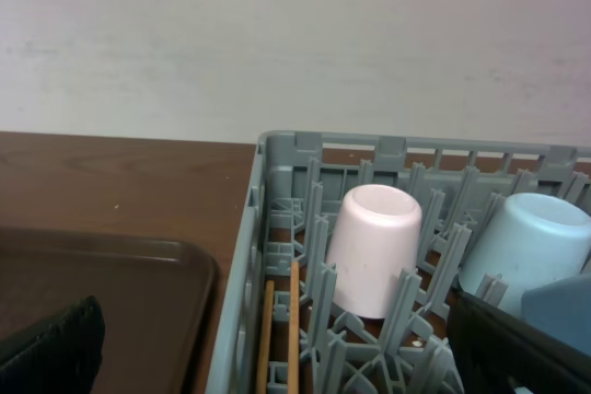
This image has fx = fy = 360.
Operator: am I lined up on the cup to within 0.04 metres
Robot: No
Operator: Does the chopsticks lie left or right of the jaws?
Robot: Right
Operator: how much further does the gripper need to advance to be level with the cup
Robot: Roughly 0.136 metres
